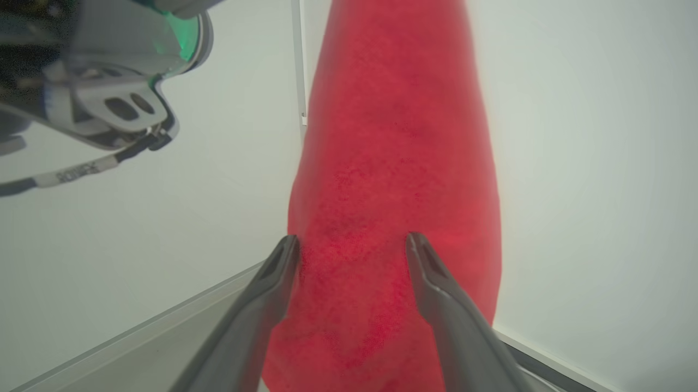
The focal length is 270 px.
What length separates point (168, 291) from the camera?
67.7 centimetres

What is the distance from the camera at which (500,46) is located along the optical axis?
0.459 meters

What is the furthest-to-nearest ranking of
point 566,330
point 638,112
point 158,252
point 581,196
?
point 158,252
point 566,330
point 581,196
point 638,112

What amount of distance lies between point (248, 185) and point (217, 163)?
108 millimetres

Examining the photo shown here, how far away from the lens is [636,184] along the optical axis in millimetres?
394

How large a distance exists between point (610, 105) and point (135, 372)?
1.057 metres

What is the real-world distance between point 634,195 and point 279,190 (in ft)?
2.614

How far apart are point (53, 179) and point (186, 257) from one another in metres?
0.305

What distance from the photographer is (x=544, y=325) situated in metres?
0.564

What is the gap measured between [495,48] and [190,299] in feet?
2.999

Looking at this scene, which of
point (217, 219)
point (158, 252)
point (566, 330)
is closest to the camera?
point (566, 330)

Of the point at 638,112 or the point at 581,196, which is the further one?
the point at 581,196

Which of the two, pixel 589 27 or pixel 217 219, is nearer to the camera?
pixel 589 27

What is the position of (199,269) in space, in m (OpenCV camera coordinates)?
(-0.401, 0.146, 0.723)

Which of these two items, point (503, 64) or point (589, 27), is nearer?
point (589, 27)

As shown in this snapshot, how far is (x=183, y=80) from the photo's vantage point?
554mm

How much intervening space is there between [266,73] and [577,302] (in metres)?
0.866

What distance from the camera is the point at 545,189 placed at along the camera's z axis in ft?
1.589

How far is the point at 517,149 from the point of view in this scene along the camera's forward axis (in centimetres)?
49.4

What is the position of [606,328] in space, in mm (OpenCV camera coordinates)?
(493, 215, 483)

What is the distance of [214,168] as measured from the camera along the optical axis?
26.08 inches

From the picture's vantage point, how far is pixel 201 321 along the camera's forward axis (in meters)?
0.767

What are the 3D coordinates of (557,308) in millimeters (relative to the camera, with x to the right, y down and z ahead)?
(432, 190, 535)
